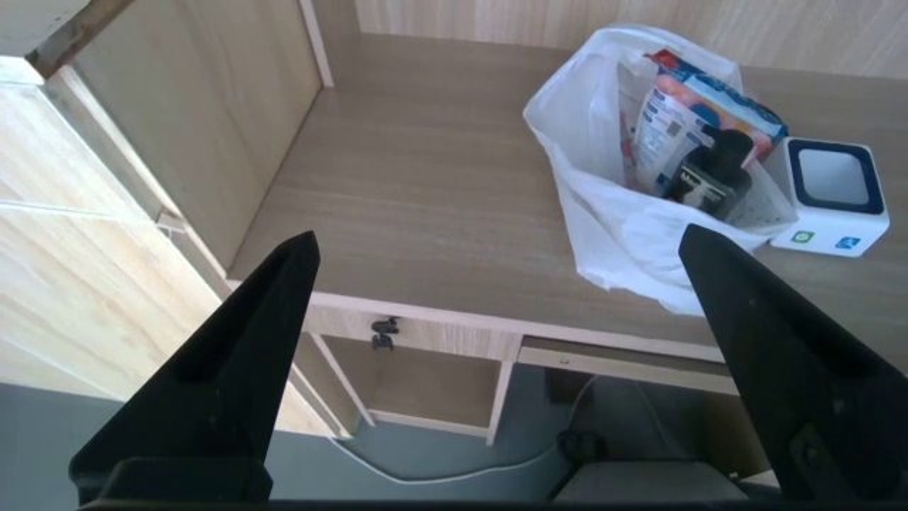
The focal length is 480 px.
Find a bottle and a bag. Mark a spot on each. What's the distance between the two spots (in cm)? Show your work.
Bottle: pixel (711, 179), depth ≈ 43.3 cm
Bag: pixel (626, 224), depth ≈ 42.7 cm
Offset in the image plane ≈ 9.1 cm
Depth offset = 43.3 − 42.7 = 0.6 cm
Total distance = √(offset in the image plane² + depth offset²) = √(9.1² + 0.6²) = 9.1 cm
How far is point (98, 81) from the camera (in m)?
0.308
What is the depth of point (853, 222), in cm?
46.1
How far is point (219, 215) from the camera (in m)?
0.458
